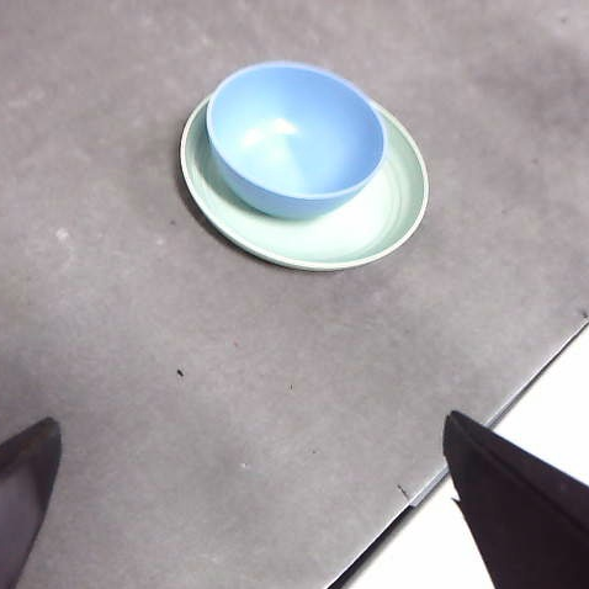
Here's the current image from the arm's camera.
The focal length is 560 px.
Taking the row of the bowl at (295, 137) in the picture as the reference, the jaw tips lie below it.
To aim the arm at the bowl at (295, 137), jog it 3.3 cm right and 3.2 cm up.
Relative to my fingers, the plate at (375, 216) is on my right.
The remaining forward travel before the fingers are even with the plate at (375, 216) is 35.1 cm.
